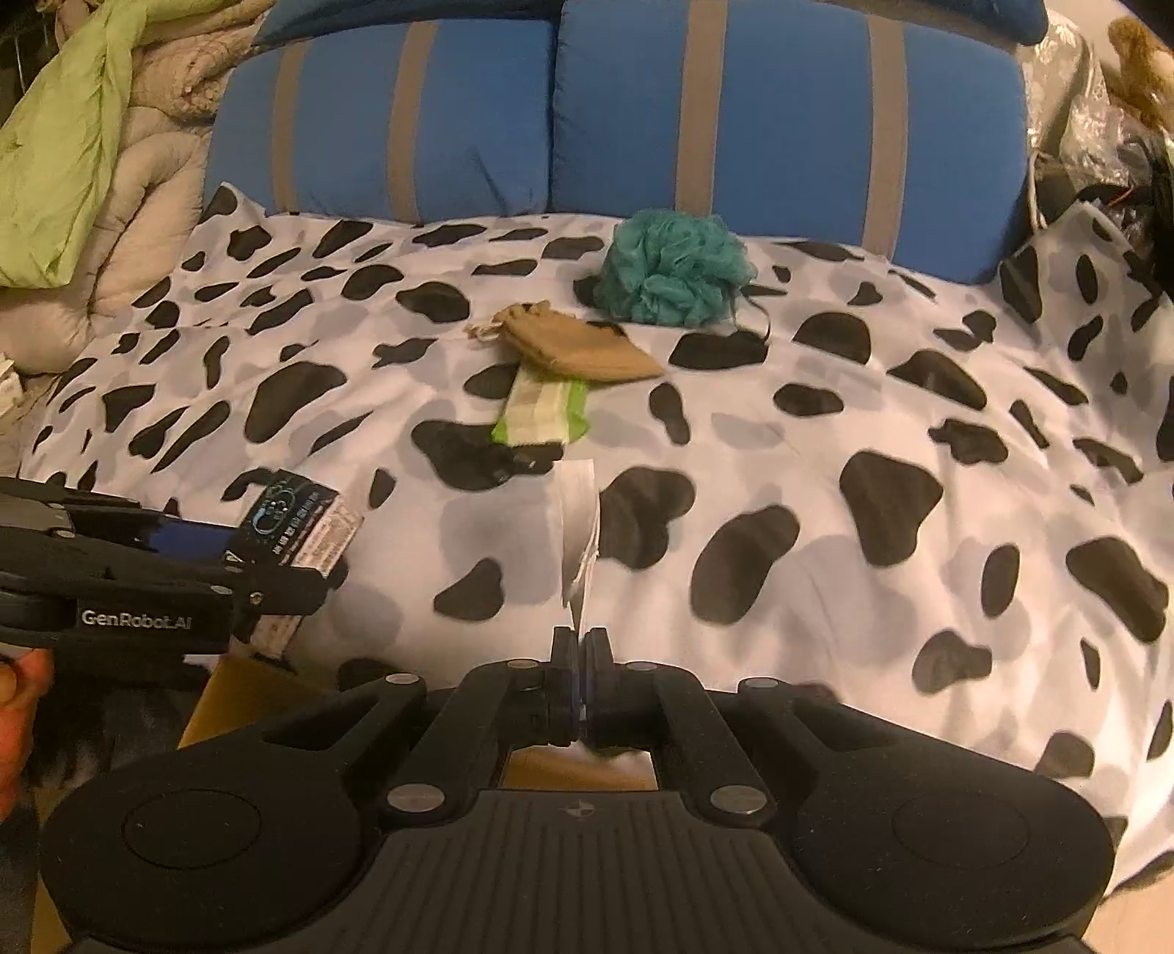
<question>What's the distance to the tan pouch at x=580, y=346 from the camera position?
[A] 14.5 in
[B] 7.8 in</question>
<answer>[A] 14.5 in</answer>
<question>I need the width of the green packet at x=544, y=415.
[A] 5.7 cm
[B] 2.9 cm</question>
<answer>[A] 5.7 cm</answer>
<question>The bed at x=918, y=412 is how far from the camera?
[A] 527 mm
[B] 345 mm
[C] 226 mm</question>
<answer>[B] 345 mm</answer>
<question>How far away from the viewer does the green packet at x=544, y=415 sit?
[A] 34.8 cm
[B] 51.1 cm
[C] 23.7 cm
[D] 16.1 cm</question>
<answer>[A] 34.8 cm</answer>
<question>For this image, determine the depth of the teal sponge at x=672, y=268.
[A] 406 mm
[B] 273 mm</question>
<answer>[A] 406 mm</answer>
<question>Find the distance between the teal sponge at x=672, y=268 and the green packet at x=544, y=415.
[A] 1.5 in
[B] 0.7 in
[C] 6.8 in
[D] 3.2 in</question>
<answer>[C] 6.8 in</answer>
